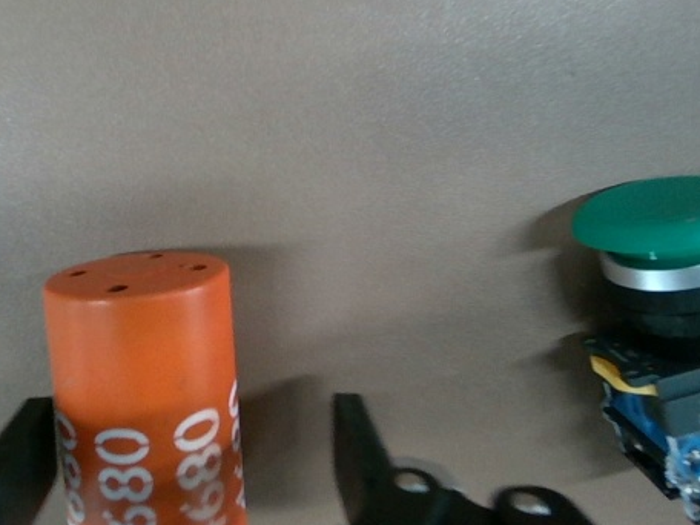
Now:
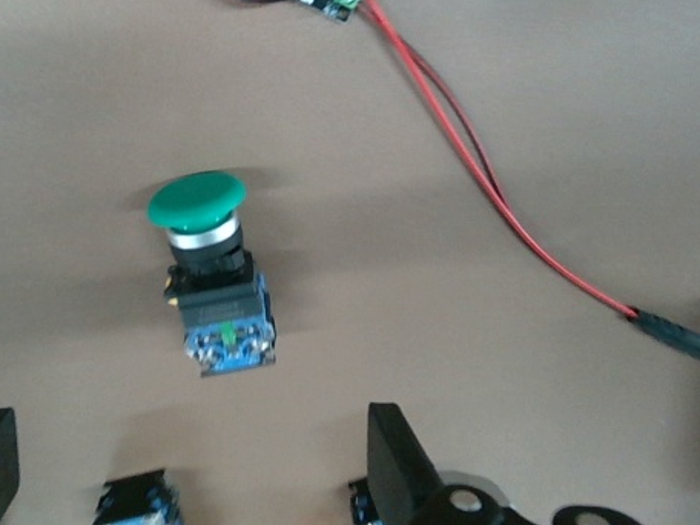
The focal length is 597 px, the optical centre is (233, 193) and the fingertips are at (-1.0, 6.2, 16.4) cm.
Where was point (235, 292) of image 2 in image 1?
out of view
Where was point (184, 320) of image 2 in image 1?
[676, 420]
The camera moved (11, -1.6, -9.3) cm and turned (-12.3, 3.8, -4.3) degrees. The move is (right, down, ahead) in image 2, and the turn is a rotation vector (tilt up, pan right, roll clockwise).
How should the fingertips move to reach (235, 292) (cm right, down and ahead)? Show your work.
Match in image 1: out of view, so can't triangulate
Estimated depth ≈ 23.4 cm
Right of the camera = (x − centre x) × depth ÷ focal length = (235 − 233) × 23.4 ÷ 597 = 0.1 cm
Down from the camera = (y − centre y) × depth ÷ focal length = (292 − 193) × 23.4 ÷ 597 = 3.9 cm
Offset = (right, down, depth) − fingertips = (0.1, 3.9, 23.4) − (-1.0, 6.2, 16.4) = (1.1, -2.3, 7.0) cm
Would closing now pinch that exact spot? no
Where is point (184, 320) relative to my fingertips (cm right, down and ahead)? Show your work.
Match in image 1: (676, 420)
Lens distortion: small
Corrected for the turn = (676, 420) rotated by (12.3, -3.8, 4.3) degrees = (583, 303)
Shift in x = 583 − 184 = 399 px
Pixels from centre = 583 − 233 = 350 px
Depth = (focal length × move right − pixels from centre × move ahead) ÷ shift = (597 × 11 − 350 × (-9.3)) ÷ 399 = (6567 − (-3255)) ÷ 399 = 9822 ÷ 399 = 24.6 cm
Right of the camera = (x − centre x) × depth ÷ focal length = (184 − 233) × 24.6 ÷ 597 = -2.0 cm
Down from the camera = (y − centre y) × depth ÷ focal length = (320 − 193) × 24.6 ÷ 597 = 5.2 cm
Offset = (right, down, depth) − fingertips = (-2.0, 5.2, 24.6) − (-1.0, 6.2, 16.4) = (-1.0, -1.0, 8.2) cm
Would closing now pinch that exact spot? no
